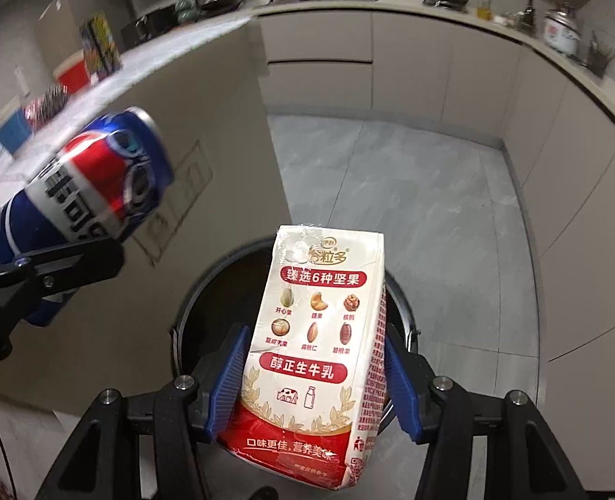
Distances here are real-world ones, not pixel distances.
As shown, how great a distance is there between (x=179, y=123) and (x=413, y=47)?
1.381m

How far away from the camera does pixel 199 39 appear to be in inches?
11.71

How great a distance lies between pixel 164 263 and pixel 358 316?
36.5 centimetres

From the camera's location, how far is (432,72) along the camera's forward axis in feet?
3.796

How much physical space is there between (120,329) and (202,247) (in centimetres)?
21.3

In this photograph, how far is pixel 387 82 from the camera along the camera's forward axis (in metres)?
1.321

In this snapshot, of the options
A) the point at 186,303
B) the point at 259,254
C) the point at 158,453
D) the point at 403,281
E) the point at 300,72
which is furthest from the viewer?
the point at 300,72

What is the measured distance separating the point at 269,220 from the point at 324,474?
0.680 meters

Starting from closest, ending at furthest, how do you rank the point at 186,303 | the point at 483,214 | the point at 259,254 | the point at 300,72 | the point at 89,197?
1. the point at 89,197
2. the point at 186,303
3. the point at 259,254
4. the point at 483,214
5. the point at 300,72

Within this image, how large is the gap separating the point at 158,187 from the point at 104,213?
0.030 m

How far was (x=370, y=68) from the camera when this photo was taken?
1281 millimetres

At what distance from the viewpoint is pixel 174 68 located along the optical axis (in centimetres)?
26.6

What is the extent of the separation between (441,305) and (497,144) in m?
1.212

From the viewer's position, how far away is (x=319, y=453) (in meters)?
0.072

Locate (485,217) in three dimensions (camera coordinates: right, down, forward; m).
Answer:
(0.850, -0.163, 1.100)

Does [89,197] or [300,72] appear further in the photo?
[300,72]

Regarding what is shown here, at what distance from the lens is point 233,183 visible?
52.3 centimetres

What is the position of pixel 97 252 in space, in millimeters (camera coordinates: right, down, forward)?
(-86, 0, 88)

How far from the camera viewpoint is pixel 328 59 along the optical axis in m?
1.310

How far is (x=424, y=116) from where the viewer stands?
1.419 m

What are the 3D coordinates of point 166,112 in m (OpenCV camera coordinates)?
(-0.187, -0.184, 0.294)

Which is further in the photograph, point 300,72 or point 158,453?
point 300,72

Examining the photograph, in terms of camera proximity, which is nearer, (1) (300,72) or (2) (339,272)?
(2) (339,272)
